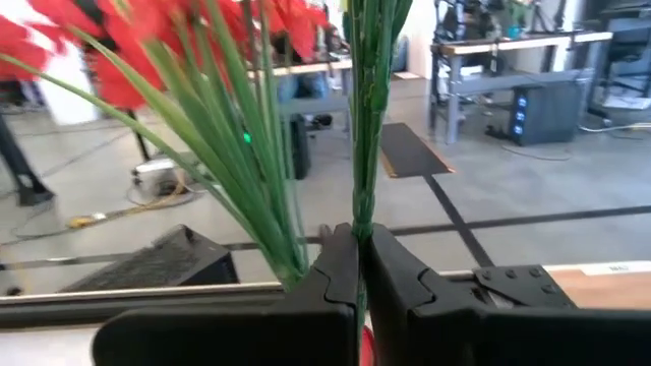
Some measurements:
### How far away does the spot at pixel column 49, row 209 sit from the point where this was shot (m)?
2.48 m

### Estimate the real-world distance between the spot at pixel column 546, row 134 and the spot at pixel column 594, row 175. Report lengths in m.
0.71 m

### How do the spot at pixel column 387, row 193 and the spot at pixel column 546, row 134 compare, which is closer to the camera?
the spot at pixel column 387, row 193

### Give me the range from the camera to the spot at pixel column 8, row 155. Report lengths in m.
2.49 m

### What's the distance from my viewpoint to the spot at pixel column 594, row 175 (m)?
2.30 m

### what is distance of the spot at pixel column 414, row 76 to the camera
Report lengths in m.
4.78 m

